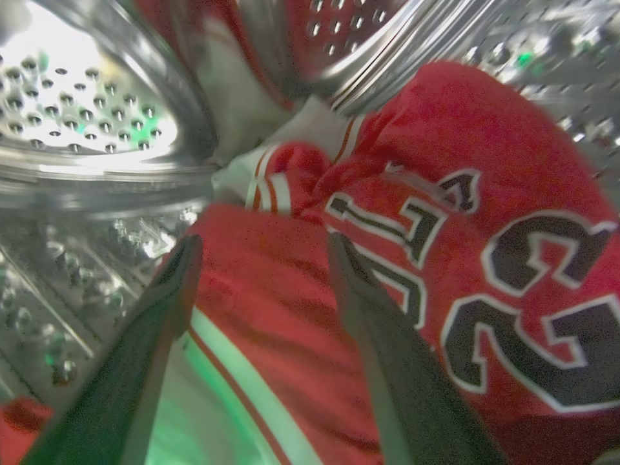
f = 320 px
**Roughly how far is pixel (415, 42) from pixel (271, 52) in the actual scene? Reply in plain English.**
I'd say 11.5cm.

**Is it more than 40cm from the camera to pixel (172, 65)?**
nope

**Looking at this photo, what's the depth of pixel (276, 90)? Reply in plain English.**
About 27.8cm from the camera.

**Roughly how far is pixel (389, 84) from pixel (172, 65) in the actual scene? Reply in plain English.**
About 17.3cm.

